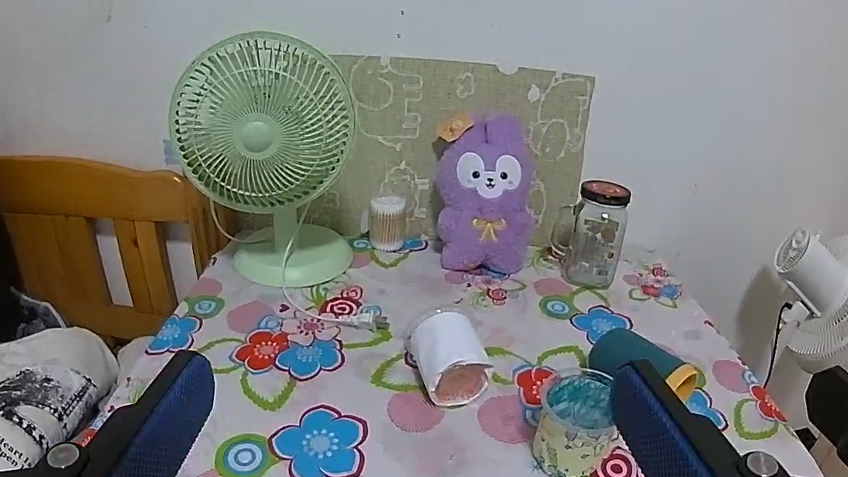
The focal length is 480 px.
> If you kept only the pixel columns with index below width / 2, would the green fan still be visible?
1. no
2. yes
2.
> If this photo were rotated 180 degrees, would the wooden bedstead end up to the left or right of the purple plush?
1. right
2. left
1.
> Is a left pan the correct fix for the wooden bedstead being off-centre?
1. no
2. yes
2.
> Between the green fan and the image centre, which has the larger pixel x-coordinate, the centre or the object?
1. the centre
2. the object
1.
